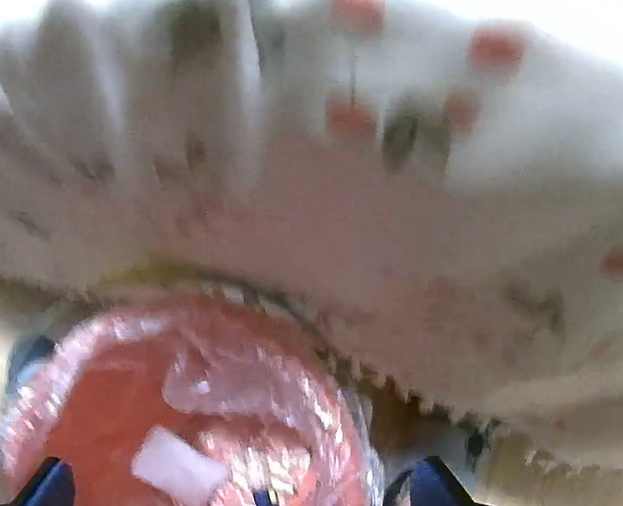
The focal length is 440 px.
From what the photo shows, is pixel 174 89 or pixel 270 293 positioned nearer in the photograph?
pixel 174 89

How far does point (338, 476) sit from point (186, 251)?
168 mm

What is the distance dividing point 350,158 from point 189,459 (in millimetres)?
437

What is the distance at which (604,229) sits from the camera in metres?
0.09

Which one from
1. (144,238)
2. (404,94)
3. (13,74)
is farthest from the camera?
(144,238)

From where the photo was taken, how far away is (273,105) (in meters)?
0.10

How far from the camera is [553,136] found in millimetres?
78

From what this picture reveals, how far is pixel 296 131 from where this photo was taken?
105 mm

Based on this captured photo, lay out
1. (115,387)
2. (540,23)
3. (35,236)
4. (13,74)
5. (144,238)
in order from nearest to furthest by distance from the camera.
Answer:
(540,23), (13,74), (144,238), (35,236), (115,387)

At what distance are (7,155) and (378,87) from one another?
157 mm

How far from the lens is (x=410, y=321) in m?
0.20

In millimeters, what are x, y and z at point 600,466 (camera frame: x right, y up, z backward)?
(227, -140, -253)

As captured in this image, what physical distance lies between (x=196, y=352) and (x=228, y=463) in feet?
0.60

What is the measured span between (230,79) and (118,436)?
402 millimetres

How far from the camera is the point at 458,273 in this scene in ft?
0.45

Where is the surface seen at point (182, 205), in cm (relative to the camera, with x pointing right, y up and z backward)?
(-4.8, 1.9, -16.4)

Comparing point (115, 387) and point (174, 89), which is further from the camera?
point (115, 387)

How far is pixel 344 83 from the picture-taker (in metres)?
0.09

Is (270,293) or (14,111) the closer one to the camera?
(14,111)

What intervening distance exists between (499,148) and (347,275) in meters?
0.10

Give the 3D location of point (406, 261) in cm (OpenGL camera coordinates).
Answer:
(3.1, -0.2, -14.5)

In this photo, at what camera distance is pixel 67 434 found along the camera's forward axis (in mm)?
313

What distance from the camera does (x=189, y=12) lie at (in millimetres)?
82
